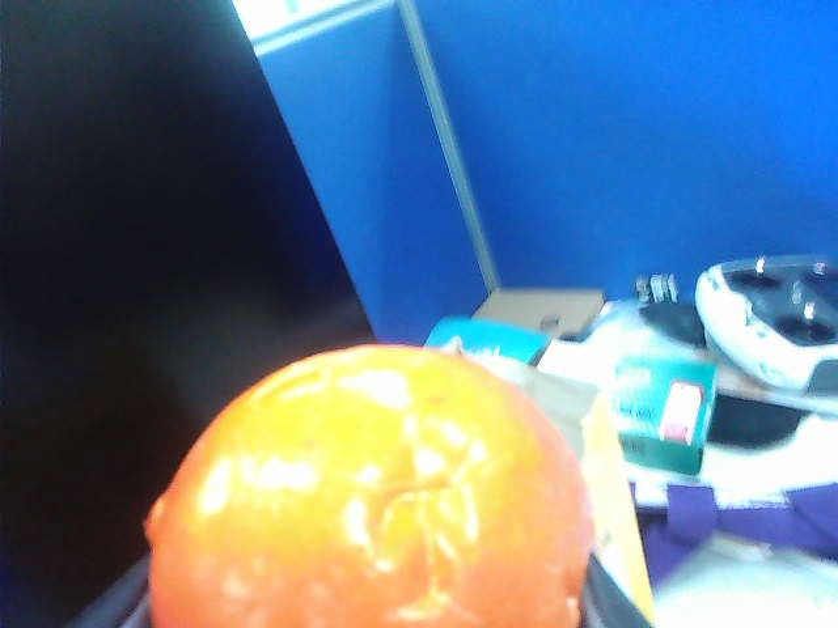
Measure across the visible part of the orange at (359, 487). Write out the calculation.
True size ≈ 6.0 cm
Edges: (169, 487), (583, 487)
Size in pixels = 583 - 169 = 414 px
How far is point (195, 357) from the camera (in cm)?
38.1
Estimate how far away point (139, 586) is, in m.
0.08
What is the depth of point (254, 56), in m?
0.42
